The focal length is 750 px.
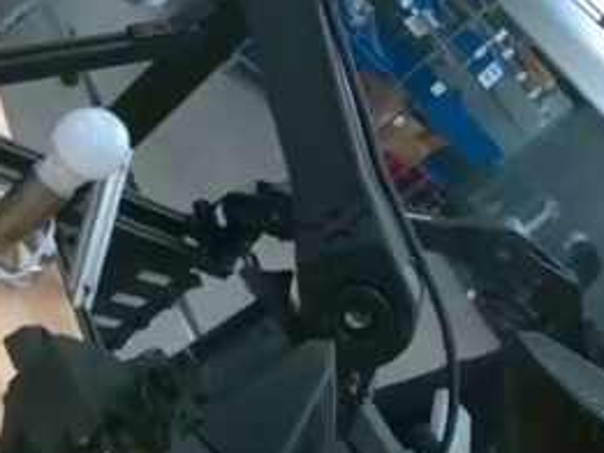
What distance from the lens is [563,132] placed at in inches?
207.68

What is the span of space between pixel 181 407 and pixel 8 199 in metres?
0.34

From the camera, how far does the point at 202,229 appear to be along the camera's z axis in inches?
35.83

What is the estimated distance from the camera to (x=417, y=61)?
533.7cm

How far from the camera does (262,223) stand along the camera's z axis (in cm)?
89.6

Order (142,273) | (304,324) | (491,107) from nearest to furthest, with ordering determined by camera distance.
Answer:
(304,324), (142,273), (491,107)

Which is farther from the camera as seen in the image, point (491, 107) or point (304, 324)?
point (491, 107)

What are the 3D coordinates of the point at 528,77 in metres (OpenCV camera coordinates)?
(1.661, -1.090, 5.367)

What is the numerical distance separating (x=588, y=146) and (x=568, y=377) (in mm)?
5515

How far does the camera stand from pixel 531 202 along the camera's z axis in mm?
5337

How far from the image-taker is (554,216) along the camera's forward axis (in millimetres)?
5255

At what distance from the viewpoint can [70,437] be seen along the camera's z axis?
322 millimetres

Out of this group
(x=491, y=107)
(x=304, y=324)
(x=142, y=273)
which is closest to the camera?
(x=304, y=324)

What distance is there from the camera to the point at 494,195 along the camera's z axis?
17.857ft

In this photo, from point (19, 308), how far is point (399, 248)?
0.38 metres

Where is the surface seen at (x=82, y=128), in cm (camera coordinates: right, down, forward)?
(-16.9, -7.6, 59.7)

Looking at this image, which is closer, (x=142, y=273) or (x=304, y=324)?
(x=304, y=324)

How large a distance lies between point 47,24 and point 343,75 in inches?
120.11

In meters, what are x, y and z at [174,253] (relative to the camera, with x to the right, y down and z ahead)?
(-0.141, 0.030, 0.858)

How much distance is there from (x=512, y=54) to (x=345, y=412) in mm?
5410

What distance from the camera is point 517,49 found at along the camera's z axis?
5371mm

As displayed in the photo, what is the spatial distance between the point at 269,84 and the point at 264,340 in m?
0.13
